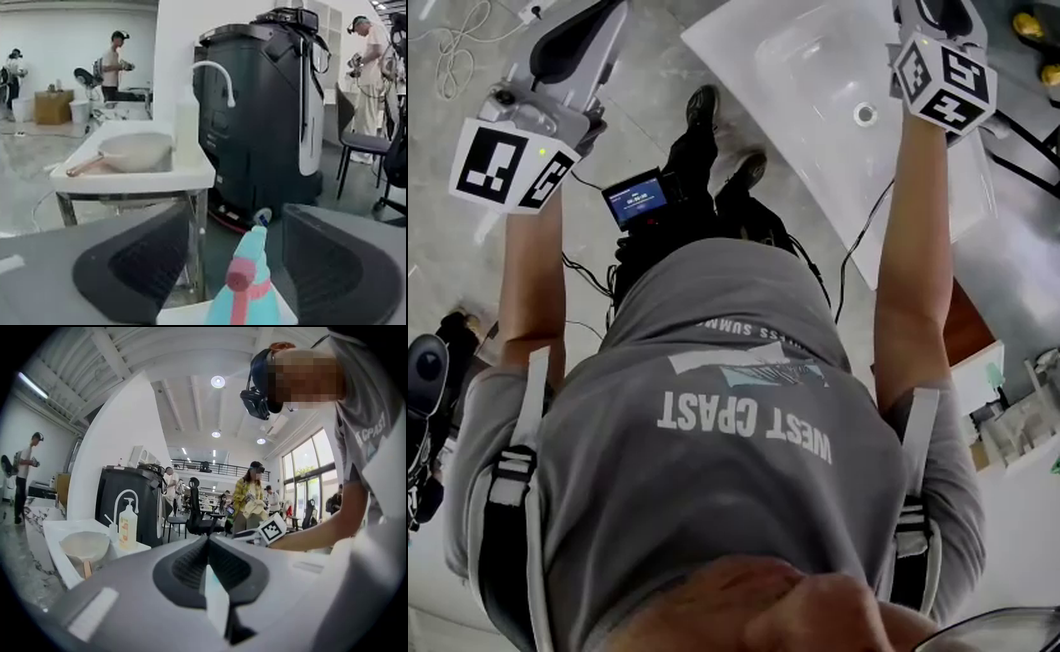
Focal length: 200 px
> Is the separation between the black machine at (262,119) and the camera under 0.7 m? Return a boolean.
false
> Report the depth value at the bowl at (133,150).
I'd say 0.77 m.
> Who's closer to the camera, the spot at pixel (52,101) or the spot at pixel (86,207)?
That would be the spot at pixel (86,207).
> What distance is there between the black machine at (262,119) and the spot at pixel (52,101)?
The distance is about 4.19 m.
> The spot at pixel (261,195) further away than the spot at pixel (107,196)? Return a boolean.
true
